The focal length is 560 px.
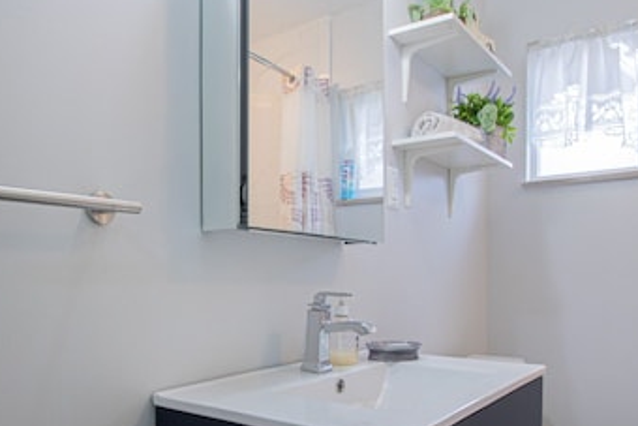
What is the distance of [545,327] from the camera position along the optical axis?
2471 mm

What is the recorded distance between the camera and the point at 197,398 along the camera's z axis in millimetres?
940

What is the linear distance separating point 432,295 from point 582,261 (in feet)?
2.41

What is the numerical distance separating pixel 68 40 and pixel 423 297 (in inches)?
58.7

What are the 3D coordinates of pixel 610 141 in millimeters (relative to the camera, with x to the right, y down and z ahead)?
(1151, -268, 2402)

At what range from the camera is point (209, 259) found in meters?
1.14

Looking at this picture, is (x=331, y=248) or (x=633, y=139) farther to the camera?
(x=633, y=139)

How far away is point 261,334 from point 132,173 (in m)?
0.48

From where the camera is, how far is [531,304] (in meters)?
2.51

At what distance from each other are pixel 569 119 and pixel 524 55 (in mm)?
354

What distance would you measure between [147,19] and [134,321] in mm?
553

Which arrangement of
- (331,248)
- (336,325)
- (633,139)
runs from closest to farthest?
(336,325)
(331,248)
(633,139)

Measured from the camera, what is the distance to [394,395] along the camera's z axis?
125 centimetres

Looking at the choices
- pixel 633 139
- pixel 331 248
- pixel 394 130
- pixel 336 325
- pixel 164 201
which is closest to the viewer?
pixel 164 201

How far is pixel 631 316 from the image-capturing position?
2.30 metres

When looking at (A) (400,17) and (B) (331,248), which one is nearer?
(B) (331,248)

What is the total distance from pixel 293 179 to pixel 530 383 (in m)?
0.74

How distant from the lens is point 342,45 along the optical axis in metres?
1.54

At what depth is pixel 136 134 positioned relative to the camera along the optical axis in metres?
1.02

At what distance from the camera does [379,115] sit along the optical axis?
66.4 inches

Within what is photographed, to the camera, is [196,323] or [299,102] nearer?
[196,323]

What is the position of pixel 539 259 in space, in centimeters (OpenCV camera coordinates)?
(94, 21, 251)

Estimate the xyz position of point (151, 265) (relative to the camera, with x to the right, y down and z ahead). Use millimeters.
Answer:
(-312, 98, 1013)
